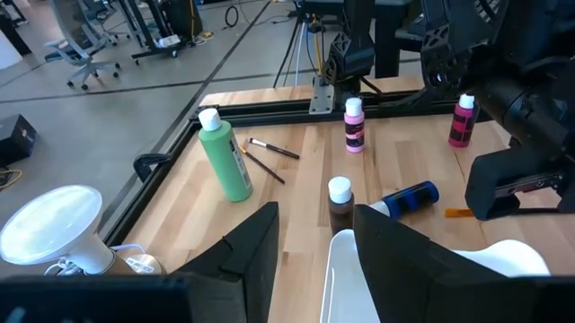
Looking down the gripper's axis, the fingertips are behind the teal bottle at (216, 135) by 30.6 cm.
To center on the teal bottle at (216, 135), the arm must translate left.
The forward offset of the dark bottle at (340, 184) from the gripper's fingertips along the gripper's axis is 22.6 cm.
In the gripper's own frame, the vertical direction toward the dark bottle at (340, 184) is down.
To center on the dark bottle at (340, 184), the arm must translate right.
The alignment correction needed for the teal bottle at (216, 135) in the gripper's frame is 11.5 cm to the left and 4.8 cm down.
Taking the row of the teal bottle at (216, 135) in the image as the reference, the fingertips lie below it.
